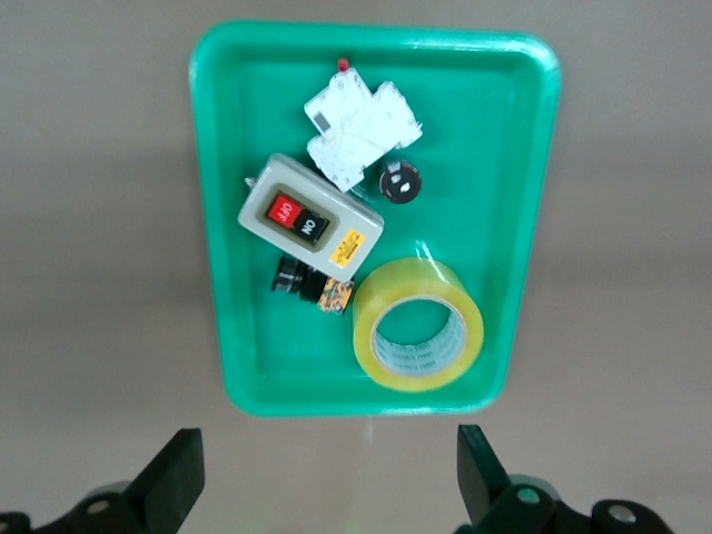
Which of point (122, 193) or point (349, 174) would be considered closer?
point (349, 174)

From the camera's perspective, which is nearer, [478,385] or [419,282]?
[419,282]

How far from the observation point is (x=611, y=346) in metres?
0.432

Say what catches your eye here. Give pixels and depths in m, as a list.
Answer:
- tape [419,325]: 0.414 m

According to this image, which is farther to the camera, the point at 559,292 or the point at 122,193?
the point at 559,292

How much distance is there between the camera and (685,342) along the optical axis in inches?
17.06

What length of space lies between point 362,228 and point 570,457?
1.253 ft

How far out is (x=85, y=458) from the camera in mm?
455

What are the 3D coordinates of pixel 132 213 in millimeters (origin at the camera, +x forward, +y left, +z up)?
(354, 187, 49)

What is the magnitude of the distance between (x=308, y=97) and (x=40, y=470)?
1.564 feet

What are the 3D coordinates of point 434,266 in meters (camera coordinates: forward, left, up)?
(0.375, -0.065, 0.005)

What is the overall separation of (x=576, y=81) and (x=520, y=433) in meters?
0.354

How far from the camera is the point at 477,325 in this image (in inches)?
14.29

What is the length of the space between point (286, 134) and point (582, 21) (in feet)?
0.771

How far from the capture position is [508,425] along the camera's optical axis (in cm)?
46.6

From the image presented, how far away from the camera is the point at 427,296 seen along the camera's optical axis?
34.9 cm

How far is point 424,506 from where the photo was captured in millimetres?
509

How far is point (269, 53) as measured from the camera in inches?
11.93
